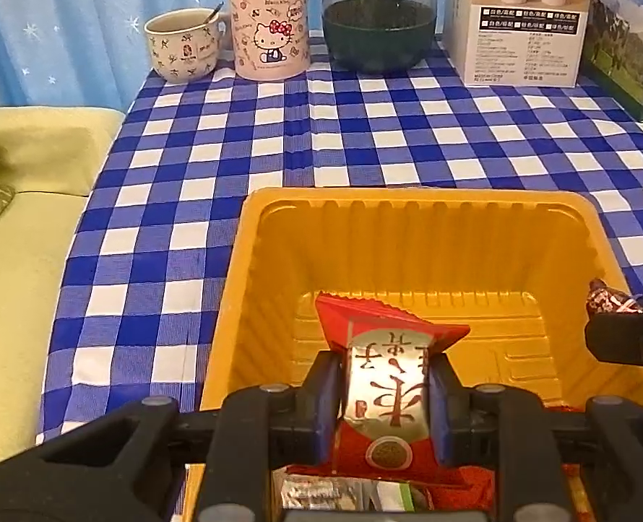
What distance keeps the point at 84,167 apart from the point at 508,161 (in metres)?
0.824

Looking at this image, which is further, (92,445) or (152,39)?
(152,39)

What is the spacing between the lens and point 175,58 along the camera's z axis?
21.55 inches

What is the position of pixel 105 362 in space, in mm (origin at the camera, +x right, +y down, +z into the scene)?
(-138, 65, 318)

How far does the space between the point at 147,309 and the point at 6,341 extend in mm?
564

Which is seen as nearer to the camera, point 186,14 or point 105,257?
point 105,257

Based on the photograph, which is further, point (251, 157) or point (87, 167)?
point (87, 167)

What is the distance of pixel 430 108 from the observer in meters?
0.509

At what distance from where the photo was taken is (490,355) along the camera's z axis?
1.015 ft

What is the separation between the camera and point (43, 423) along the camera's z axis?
0.975 ft

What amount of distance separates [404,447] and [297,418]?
46mm

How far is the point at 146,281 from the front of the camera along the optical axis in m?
0.365

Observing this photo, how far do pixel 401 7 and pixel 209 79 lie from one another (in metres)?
0.227

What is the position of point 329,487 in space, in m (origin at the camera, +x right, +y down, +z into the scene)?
(0.001, 0.099, 0.221)

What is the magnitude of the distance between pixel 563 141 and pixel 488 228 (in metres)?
0.207

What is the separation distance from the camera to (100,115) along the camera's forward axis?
91.7cm

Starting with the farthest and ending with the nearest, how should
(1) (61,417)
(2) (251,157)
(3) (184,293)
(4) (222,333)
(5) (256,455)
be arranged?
(2) (251,157) → (3) (184,293) → (1) (61,417) → (4) (222,333) → (5) (256,455)

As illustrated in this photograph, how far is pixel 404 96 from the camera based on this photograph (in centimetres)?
52.7

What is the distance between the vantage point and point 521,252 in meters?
0.324

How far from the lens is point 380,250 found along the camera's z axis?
0.330m

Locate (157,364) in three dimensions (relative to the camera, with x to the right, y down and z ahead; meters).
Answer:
(-0.102, 0.064, 0.317)

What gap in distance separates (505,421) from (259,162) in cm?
39.0

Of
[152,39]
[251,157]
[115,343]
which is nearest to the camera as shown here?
[115,343]
